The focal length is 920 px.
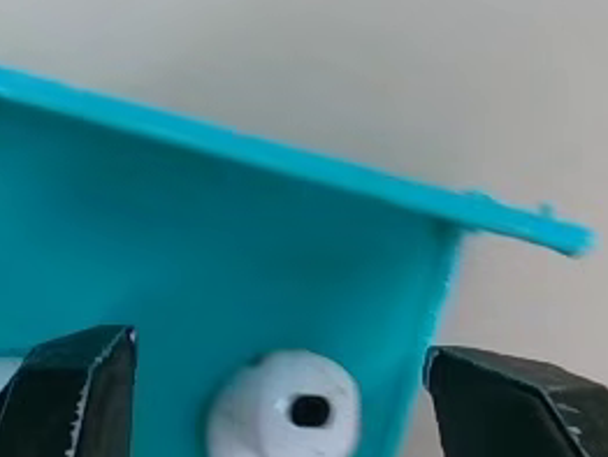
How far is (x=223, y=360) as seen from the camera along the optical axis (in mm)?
113

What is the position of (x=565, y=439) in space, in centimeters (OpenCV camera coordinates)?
(2.1, 1.7, 7.5)

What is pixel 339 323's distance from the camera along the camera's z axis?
0.376 ft

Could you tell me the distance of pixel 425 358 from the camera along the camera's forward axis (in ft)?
0.36

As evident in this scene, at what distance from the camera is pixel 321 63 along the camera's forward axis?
114 mm

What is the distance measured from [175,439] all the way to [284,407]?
1.7 cm

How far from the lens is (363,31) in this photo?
11.5 centimetres

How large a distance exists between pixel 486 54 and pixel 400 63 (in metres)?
0.01

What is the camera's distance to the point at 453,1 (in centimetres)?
11.7

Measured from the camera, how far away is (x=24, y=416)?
0.07m

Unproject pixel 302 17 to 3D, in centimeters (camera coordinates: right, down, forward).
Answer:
(0.0, -2.5, 11.4)

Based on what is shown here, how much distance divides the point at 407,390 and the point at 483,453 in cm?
3.1

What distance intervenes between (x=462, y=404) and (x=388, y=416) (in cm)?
2.4

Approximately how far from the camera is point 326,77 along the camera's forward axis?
0.11m

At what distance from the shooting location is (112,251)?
10.8 cm

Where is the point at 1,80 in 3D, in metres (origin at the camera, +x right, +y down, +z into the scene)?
(-0.025, -0.012, 0.075)
